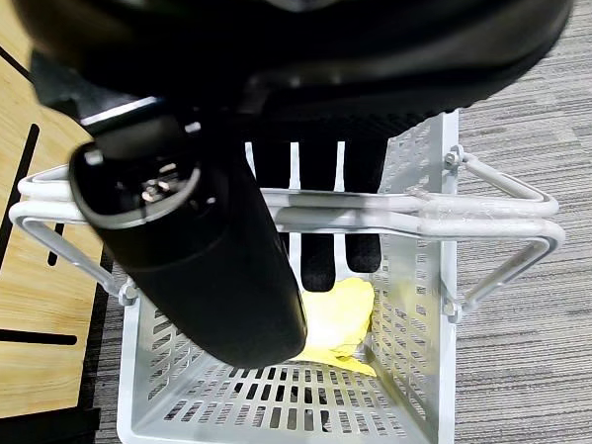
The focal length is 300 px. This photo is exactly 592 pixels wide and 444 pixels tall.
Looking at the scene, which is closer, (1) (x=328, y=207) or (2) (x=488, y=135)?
(1) (x=328, y=207)

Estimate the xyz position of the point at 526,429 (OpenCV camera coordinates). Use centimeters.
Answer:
(38.9, 35.1, 48.1)

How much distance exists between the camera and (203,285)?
67 mm

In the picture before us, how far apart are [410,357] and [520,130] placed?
2.343 feet

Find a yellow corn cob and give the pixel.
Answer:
(341,317)

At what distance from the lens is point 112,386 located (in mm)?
595

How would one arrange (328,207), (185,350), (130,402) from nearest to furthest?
(328,207) → (130,402) → (185,350)

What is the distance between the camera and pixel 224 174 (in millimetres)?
61

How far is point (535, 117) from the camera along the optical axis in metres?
0.733

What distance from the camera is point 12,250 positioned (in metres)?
0.467

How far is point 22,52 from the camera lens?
0.552 m

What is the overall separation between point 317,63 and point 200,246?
40 millimetres

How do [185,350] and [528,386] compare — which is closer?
[185,350]

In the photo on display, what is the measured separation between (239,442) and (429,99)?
11.11 inches

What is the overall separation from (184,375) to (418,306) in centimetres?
25.2

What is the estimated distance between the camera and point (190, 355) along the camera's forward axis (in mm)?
328

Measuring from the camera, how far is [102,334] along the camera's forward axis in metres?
0.623

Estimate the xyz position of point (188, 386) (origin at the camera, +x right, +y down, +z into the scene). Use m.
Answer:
(-0.115, 0.175, 0.310)
